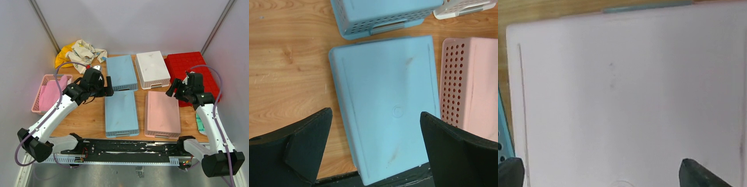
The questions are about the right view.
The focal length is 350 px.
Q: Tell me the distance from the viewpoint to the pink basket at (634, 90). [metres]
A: 0.240 metres
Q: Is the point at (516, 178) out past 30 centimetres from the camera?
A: no
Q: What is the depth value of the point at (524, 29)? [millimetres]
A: 267 millimetres
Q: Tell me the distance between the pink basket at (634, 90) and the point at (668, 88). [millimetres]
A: 23 millimetres
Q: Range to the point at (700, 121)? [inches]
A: 8.9 inches
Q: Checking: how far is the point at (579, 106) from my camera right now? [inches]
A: 10.0 inches
